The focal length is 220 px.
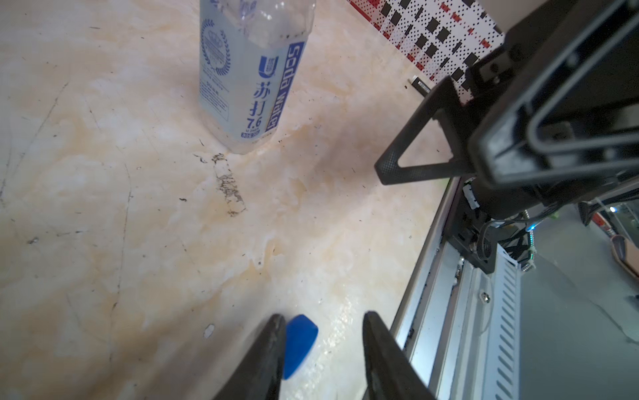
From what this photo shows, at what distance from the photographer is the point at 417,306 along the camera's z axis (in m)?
0.205

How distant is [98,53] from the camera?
0.192 meters

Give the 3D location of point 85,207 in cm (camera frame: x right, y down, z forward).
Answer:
(-14.6, 0.6, 13.8)

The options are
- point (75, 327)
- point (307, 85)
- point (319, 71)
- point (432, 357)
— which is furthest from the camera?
point (319, 71)

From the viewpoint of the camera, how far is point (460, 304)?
227mm

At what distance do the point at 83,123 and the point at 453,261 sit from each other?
1.148 ft

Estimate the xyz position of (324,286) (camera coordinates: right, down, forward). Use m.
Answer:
(0.001, 0.065, 0.176)

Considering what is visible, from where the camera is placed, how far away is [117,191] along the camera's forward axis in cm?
14.9

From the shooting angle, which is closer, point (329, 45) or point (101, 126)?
point (101, 126)

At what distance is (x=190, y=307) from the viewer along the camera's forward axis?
0.445ft

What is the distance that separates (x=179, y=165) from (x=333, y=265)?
0.143 m

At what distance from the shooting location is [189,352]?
0.415 feet

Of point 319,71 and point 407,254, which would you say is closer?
point 407,254

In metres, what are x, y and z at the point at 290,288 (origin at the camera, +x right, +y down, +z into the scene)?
(-0.024, 0.062, 0.165)

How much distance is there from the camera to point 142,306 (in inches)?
5.00

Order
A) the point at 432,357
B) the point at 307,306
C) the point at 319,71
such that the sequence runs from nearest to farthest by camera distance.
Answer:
the point at 307,306
the point at 432,357
the point at 319,71

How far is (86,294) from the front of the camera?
120 mm

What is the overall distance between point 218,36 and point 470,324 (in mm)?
303

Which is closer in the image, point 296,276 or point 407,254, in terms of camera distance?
point 296,276

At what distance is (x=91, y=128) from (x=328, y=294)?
20.8cm

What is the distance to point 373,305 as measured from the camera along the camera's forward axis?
0.186m

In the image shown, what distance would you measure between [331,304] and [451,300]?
0.463 ft

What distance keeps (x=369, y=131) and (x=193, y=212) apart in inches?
8.99
